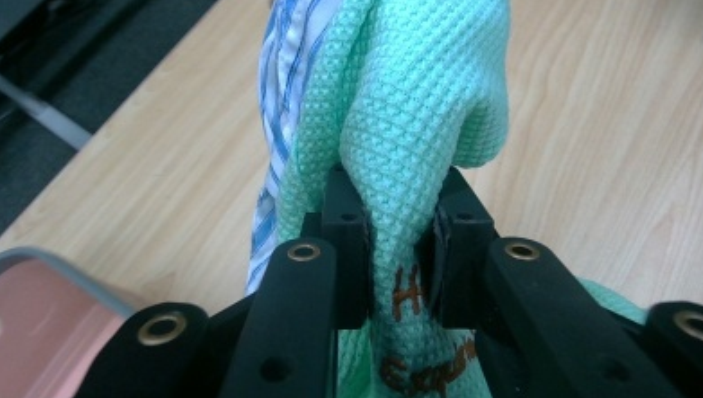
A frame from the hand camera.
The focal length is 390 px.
How far off is the spot at pixel (x=340, y=222) from the spot at pixel (x=13, y=186) in inches? Use a full sentence.
=> Going straight from the spot at pixel (x=13, y=186) to the spot at pixel (x=340, y=222) covers 62.9 inches.
Estimate the distance that separates the spot at pixel (x=655, y=166) and the spot at pixel (x=139, y=189). (Unit: inches) Use a full sentence.
=> Measured in 3D, the distance from the spot at pixel (x=655, y=166) to the spot at pixel (x=139, y=189) is 16.5 inches.
What distance is the spot at pixel (x=405, y=85) from the camera at in inches? Use a full sentence.
=> The spot at pixel (x=405, y=85) has a depth from the camera of 3.3 inches.
How far is the spot at pixel (x=655, y=166) beyond the spot at pixel (x=340, y=222) as seen from the camera in inches? Use a full sentence.
=> Relative to the camera, the spot at pixel (x=655, y=166) is deeper than the spot at pixel (x=340, y=222) by 7.4 inches.
Of the spot at pixel (x=678, y=299) and the spot at pixel (x=13, y=186), which one is farther from the camera? Use a full sentence.
=> Measured from the camera, the farther of the spot at pixel (x=13, y=186) and the spot at pixel (x=678, y=299) is the spot at pixel (x=13, y=186).
